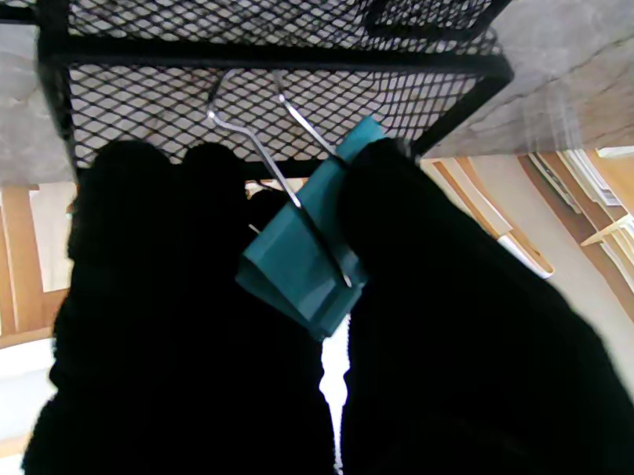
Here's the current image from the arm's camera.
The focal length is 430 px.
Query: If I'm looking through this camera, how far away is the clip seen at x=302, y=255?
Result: Estimated at 9.7 cm.
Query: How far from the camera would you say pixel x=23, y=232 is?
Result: Its depth is about 28.0 cm.
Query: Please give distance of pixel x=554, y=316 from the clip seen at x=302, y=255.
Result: The distance is about 5.0 cm.
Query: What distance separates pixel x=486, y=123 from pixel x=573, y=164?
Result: Straight line: 18.1 cm.
